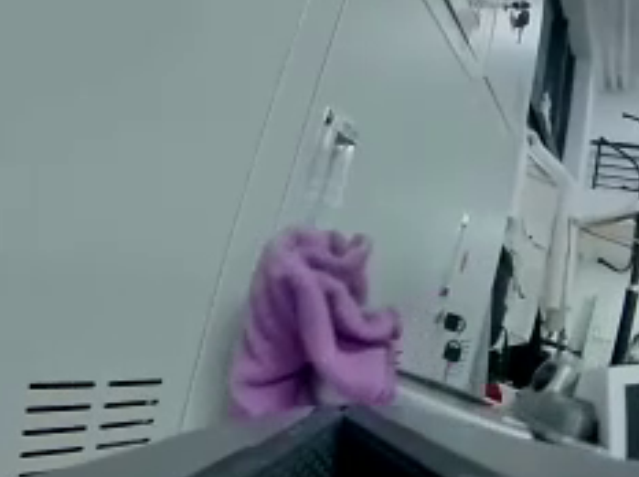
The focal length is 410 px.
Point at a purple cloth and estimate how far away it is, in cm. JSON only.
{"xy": [316, 341], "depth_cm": 15.4}
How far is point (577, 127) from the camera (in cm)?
547.5
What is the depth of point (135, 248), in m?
0.17
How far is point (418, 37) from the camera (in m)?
0.35
